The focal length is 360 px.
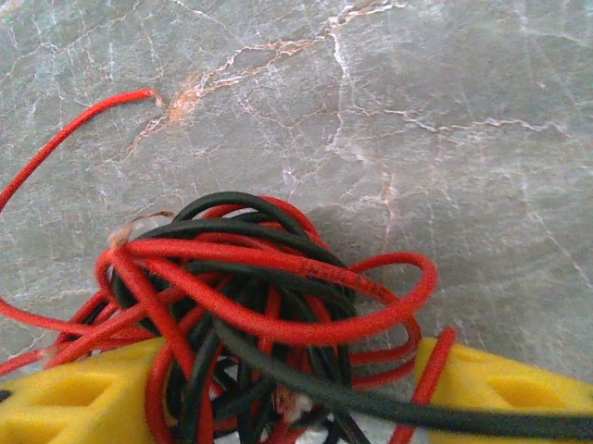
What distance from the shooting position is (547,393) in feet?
0.213

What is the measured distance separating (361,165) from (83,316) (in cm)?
9.9

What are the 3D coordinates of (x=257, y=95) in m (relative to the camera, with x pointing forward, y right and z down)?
(0.128, -0.015, -0.044)

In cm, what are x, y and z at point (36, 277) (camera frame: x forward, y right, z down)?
(16.0, -11.8, 2.6)

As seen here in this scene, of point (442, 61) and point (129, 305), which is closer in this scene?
point (129, 305)

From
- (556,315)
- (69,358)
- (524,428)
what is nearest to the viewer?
(524,428)

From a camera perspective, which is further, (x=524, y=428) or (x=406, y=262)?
(x=406, y=262)

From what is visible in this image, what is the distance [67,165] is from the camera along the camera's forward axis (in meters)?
0.156

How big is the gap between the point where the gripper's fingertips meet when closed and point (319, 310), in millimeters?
18

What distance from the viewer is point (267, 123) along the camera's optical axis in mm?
127

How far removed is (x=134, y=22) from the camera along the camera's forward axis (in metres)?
0.147

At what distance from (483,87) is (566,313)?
6.8cm

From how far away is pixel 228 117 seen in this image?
0.432ft

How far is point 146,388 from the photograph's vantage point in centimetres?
6.9

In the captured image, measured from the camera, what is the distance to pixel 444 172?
108 millimetres

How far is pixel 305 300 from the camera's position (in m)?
0.081

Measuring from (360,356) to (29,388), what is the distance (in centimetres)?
8.1

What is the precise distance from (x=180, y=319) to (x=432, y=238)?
0.074 metres

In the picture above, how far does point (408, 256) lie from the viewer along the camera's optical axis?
4.23 inches

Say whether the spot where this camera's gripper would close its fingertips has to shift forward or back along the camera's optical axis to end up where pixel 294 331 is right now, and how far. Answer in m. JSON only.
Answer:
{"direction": "back", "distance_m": 0.035}

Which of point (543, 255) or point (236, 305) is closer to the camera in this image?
point (236, 305)

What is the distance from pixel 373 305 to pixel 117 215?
0.351 ft

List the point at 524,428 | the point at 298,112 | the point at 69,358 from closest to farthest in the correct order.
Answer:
1. the point at 524,428
2. the point at 69,358
3. the point at 298,112

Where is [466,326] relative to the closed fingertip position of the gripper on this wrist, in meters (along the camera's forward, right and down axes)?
(0.012, 0.048, -0.004)

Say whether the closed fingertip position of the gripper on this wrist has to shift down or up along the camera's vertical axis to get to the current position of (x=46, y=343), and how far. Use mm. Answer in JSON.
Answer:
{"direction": "down", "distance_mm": 19}

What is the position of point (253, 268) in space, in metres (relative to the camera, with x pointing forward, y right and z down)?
(0.071, -0.009, 0.010)
